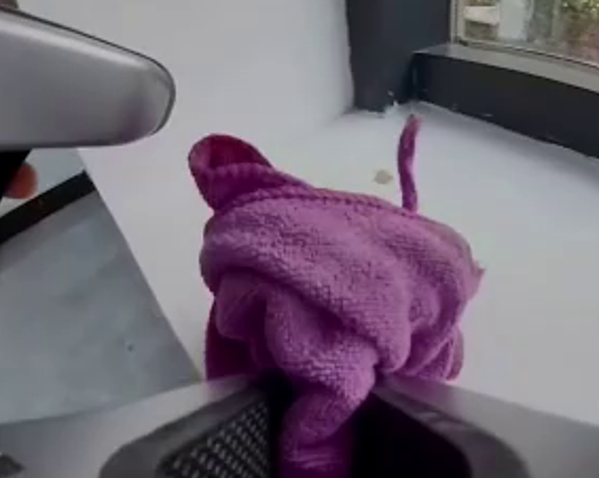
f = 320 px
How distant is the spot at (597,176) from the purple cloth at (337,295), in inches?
approximately 9.4 inches

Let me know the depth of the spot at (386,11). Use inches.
approximately 8.9 inches

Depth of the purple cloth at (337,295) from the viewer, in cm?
approximately 8.2 centimeters

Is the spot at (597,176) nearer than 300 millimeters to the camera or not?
yes

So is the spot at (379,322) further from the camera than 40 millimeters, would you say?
yes

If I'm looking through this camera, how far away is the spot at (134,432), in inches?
approximately 2.5 inches

